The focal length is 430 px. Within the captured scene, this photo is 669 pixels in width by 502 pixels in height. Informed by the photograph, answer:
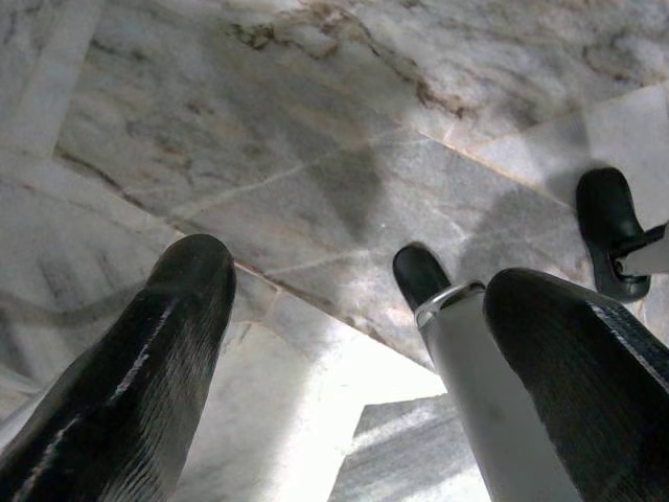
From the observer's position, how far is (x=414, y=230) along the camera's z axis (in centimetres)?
63.8

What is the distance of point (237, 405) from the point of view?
683mm

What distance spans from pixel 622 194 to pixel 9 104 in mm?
944

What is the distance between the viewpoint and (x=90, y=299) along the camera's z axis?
2.299ft

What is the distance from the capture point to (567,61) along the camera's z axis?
0.608m

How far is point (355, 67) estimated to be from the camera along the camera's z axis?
0.631 meters

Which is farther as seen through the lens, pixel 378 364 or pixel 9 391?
pixel 9 391

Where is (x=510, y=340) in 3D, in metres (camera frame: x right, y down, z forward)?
(0.039, 0.021, 0.097)

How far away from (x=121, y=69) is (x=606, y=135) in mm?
739

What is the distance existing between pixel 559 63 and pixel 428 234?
0.309m

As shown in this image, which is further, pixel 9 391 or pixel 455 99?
pixel 9 391

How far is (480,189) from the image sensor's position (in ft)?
2.057

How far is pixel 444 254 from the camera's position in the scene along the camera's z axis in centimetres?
63.6

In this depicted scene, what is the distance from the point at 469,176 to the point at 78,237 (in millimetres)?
630

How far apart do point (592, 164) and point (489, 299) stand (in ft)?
2.041

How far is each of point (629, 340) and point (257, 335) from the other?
640 millimetres

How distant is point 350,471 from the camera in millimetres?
674

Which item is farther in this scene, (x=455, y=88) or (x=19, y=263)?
(x=19, y=263)

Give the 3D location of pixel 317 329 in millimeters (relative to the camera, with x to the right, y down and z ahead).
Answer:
(-32, 123, 660)

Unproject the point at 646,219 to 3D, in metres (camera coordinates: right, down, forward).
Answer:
(0.448, -0.045, 0.613)

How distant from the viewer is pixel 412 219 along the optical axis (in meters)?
0.637
